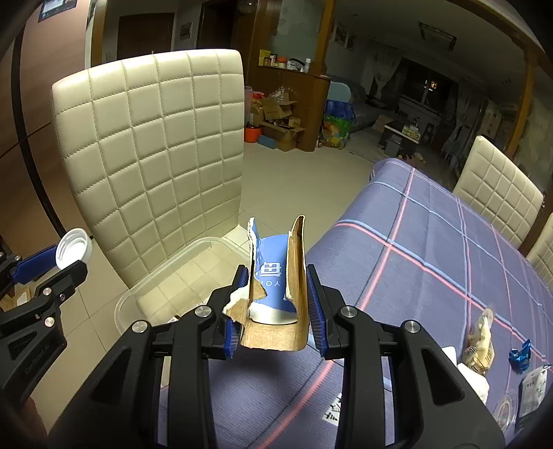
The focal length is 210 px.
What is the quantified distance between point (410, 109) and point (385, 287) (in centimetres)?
603.7

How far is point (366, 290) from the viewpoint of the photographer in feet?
0.642

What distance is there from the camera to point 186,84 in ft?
0.991

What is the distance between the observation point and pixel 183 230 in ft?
1.545

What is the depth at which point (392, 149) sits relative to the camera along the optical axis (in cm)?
269.0

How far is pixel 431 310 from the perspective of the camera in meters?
0.180

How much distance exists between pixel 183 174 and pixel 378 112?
4729mm

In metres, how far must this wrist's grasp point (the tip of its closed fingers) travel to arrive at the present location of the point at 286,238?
0.027

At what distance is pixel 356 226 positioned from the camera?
0.881 ft

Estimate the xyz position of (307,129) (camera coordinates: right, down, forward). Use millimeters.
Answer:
(333, -982, 2109)

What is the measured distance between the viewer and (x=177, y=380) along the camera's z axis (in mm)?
44

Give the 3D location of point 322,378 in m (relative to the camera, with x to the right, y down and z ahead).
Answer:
(0.036, 0.121, 0.129)

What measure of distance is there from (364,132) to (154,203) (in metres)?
3.850

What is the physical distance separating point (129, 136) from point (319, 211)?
1379 mm

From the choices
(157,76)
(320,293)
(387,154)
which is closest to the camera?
(320,293)

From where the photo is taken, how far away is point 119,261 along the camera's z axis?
1.088ft

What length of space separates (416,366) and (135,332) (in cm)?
9.8

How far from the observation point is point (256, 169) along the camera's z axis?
183.9 cm

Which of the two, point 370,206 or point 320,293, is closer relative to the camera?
point 320,293

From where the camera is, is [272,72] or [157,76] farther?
[272,72]

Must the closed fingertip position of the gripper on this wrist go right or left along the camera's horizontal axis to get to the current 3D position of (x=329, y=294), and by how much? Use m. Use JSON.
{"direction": "right", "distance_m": 0.023}

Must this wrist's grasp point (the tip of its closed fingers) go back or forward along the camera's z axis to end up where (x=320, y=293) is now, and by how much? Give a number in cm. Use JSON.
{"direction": "back", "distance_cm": 3.9}

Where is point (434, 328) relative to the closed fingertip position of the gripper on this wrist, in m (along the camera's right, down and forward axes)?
(0.172, 0.081, 0.033)

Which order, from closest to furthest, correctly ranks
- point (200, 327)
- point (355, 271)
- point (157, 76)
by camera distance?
point (200, 327), point (355, 271), point (157, 76)

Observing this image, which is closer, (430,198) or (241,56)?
(430,198)

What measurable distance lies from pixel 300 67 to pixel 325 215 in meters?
1.654

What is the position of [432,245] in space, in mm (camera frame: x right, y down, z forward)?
(240, 36, 262)
